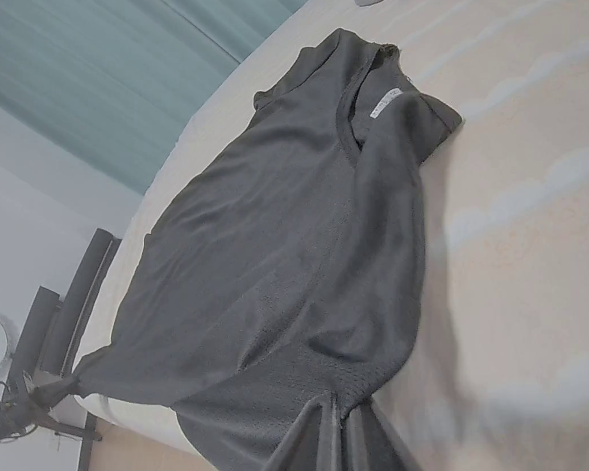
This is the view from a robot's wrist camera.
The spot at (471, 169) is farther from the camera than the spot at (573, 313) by 2.4 in.
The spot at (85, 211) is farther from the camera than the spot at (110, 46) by 28.2 in.
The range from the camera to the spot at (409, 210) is 5.1 in.
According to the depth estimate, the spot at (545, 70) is 4.7 in from the camera.
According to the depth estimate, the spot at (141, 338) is 13.9 in from the camera.
